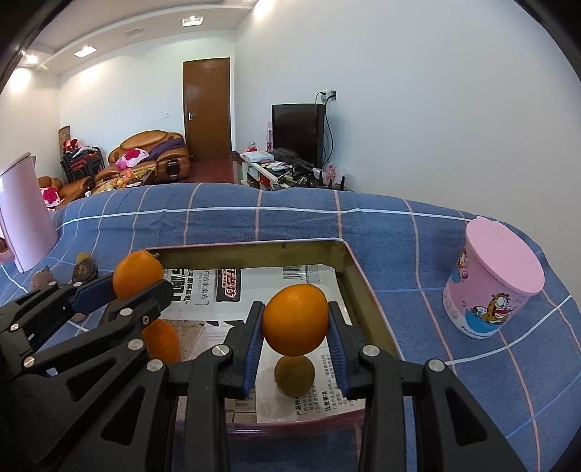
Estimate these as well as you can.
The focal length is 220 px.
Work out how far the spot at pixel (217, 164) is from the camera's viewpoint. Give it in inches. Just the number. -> 139.2
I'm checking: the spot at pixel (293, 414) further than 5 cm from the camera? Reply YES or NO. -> YES
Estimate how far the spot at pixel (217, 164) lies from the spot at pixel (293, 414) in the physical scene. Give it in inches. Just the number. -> 157.5
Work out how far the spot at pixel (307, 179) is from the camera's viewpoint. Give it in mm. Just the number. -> 1392
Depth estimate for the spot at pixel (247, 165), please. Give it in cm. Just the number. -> 214.8
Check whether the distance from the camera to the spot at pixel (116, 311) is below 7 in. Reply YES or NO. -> YES
